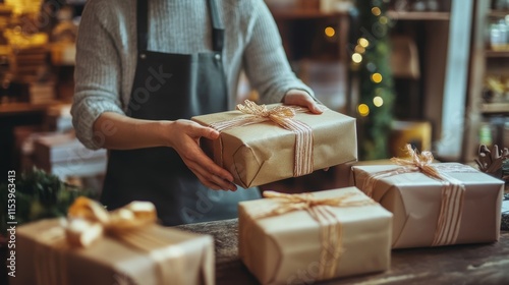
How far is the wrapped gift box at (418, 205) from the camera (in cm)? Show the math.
Endpoints: (353, 182), (503, 182)
True span ≈ 32.3 cm
Span in pixels = 503 - 353 = 150 px
Focal length ≈ 560 px
Depth = focal length * true span / span in pixels = 560 * 32.3 / 150 = 120.6 cm
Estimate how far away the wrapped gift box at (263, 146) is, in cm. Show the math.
Endpoints: (200, 146), (357, 132)
True span ≈ 35.9 cm
Span in pixels = sqrt((357 - 200)^2 + (146 - 132)^2) = 158 px
Depth = focal length * true span / span in pixels = 560 * 35.9 / 158 = 127.2 cm
